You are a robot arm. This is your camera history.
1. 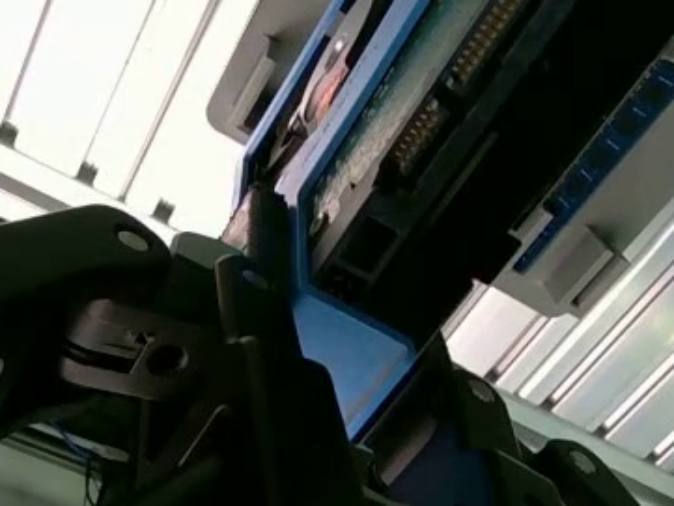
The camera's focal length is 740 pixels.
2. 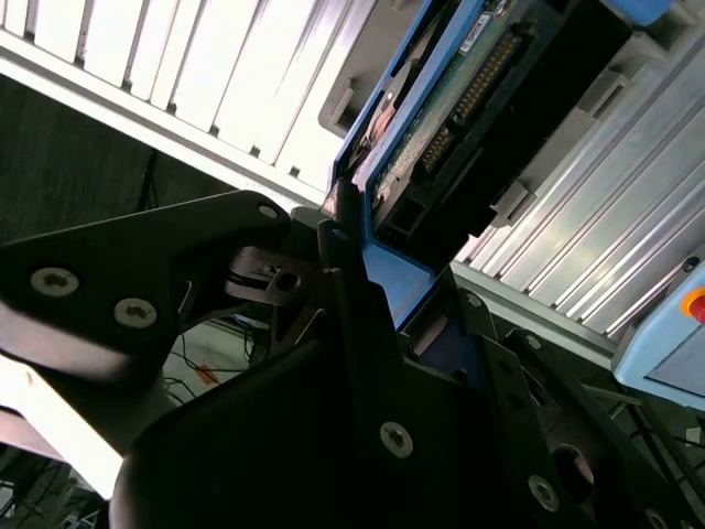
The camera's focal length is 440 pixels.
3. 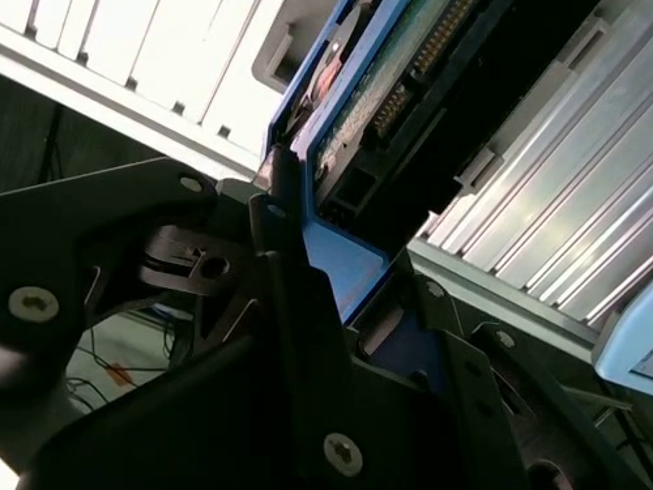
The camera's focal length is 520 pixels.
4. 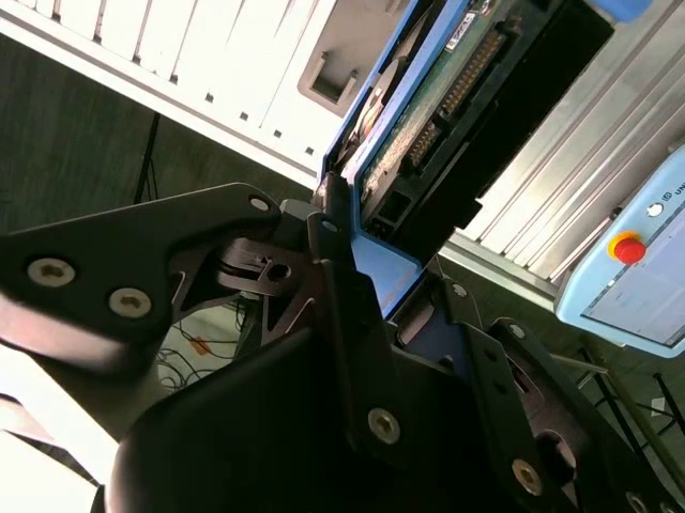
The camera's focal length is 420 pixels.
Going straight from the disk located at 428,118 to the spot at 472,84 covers 1.4 centimetres.
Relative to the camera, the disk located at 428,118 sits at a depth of 12.0 centimetres.
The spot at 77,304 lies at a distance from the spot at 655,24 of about 53.3 centimetres.
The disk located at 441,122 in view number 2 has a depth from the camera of 11.8 centimetres.
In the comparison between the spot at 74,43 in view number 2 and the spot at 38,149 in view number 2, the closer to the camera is the spot at 74,43 in view number 2.
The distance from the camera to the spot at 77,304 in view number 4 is 6.5 centimetres.
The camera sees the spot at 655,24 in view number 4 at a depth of 40.3 centimetres.
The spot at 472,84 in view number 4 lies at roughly 11.3 centimetres from the camera.
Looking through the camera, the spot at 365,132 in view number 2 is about 22.0 centimetres away.
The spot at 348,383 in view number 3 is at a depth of 7.8 centimetres.
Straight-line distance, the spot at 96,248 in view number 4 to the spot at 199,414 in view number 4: 3.6 centimetres.
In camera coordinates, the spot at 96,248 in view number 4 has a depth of 7.5 centimetres.
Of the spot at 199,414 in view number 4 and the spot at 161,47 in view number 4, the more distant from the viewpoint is the spot at 161,47 in view number 4.
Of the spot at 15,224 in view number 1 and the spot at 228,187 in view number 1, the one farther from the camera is the spot at 228,187 in view number 1.
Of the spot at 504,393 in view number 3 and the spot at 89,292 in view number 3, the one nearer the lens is the spot at 89,292 in view number 3.
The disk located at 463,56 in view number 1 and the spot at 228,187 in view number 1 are 24.6 centimetres apart.
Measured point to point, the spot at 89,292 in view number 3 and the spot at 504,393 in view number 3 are 9.0 centimetres apart.
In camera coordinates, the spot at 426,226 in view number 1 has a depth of 12.7 centimetres.
